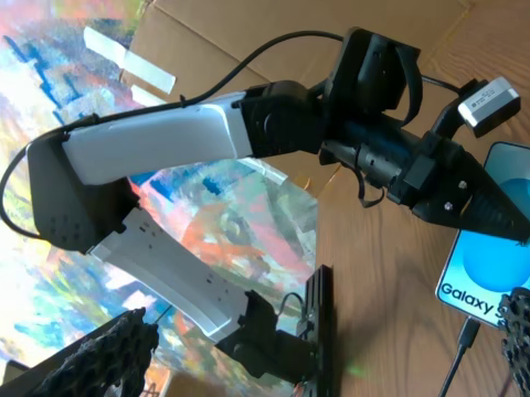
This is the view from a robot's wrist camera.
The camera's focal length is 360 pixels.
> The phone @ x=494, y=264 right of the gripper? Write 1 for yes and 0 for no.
1
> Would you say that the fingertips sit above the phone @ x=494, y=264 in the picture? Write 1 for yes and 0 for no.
0
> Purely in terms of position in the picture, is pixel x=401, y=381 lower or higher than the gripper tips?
lower
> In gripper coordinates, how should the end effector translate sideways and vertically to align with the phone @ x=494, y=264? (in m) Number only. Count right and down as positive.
0.145, 0.098
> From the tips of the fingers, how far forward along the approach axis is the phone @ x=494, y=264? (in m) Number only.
0.168
